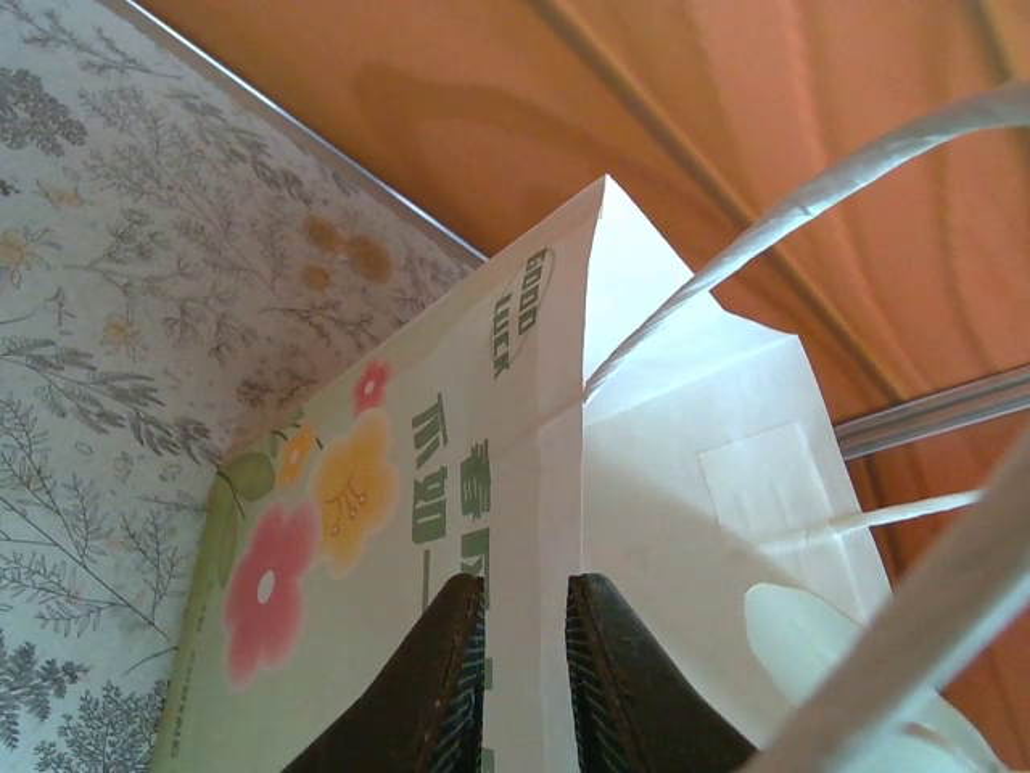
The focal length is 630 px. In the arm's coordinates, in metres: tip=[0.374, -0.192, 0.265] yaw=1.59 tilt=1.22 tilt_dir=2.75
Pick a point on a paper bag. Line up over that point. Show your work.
Paper bag: pixel (456, 454)
Where the gripper would land: (48, 715)
Error right in the picture ≈ 0.026 m
Error up in the picture ≈ 0.051 m
Picture right, in the arm's axes = (cos(yaw), sin(yaw)) = (cos(1.59), sin(1.59)) = (-0.019, 1.000)
Picture up, in the arm's axes = (-sin(yaw), cos(yaw)) = (-1.000, -0.019)
Move = error right × picture right + error up × picture up = 0.026 × (-0.019, 1.000) + 0.051 × (-1.000, -0.019) = (-0.051, 0.025) m
Target = tip + move = (0.374, -0.192) + (-0.051, 0.025) = (0.323, -0.167) m
Distance to move = √((-0.051)² + 0.025²) = 0.057 m
Lined up already (within 0.02 m)? 0.057 ≥ 0.02, so no
